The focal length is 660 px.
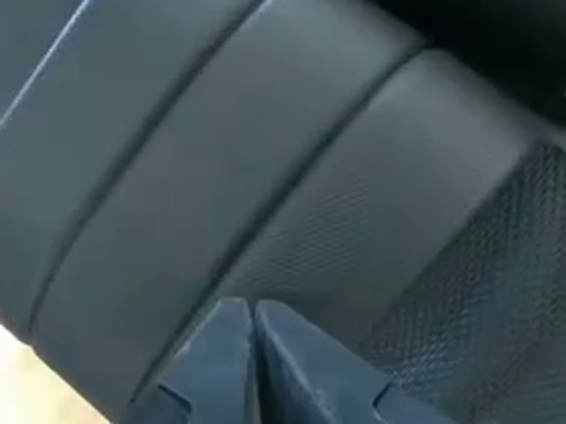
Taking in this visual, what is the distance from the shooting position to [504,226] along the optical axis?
0.131 meters

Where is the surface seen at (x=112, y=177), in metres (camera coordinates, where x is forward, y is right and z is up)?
(0.129, -0.034, 0.007)

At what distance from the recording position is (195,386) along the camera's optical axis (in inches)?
2.89

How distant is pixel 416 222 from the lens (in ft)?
0.397

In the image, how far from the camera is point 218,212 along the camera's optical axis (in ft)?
0.413

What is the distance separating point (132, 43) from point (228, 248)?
0.045 metres

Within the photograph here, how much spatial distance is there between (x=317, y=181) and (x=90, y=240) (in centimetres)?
4.7

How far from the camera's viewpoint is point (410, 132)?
123 mm

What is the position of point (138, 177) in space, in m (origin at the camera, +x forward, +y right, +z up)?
(0.128, -0.029, 0.007)

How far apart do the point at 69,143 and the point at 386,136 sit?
0.204 ft

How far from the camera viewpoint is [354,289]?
12.3 centimetres

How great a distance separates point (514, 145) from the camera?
12.5cm

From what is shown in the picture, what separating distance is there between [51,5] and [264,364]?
0.357ft

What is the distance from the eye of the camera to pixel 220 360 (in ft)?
0.266

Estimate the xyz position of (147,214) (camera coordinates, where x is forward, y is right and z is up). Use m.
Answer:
(0.128, -0.027, 0.000)

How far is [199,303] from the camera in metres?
0.127

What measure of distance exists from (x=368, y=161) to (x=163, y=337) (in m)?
0.052

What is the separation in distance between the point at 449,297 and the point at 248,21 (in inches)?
2.56
